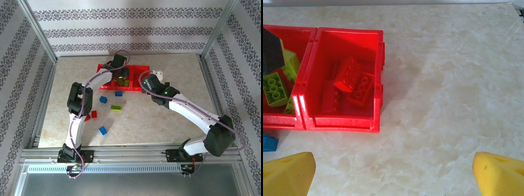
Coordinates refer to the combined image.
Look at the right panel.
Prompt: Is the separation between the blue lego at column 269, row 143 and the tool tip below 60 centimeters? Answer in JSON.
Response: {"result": true}

